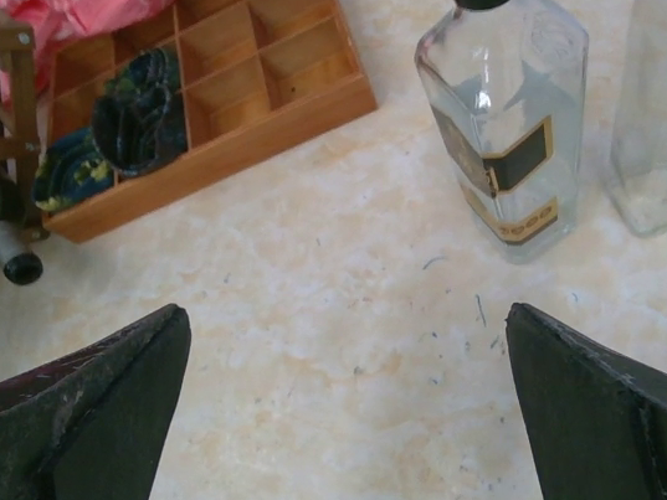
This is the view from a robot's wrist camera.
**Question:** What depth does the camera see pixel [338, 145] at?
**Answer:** about 50.4 cm

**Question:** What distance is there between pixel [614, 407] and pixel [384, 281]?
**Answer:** about 34.6 cm

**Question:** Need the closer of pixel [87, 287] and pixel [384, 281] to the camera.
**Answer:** pixel [384, 281]

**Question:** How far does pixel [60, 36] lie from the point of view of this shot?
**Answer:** about 65.5 cm

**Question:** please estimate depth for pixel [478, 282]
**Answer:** about 40.3 cm

